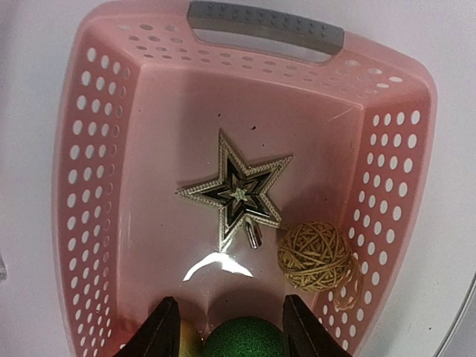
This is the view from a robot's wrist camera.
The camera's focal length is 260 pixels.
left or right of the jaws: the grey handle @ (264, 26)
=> The grey handle @ (264, 26) is positioned to the gripper's right.
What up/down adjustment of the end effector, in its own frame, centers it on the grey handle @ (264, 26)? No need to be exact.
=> The up/down offset of the grey handle @ (264, 26) from the tool axis, in gripper coordinates, is 4 in up.
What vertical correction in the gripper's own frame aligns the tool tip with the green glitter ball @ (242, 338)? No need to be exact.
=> The up/down offset of the green glitter ball @ (242, 338) from the tool axis, in the gripper's own frame, is 4 in down.
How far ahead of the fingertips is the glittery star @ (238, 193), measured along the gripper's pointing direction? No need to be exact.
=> Only counting the approach direction, the glittery star @ (238, 193) is forward of the fingertip plane by 4 in.
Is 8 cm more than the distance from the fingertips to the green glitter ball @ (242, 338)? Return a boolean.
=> False
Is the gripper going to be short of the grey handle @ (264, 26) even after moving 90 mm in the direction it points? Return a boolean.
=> False
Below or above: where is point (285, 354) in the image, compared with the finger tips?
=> In the image, point (285, 354) is below the finger tips.
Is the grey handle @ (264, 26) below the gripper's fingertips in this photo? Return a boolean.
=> False.
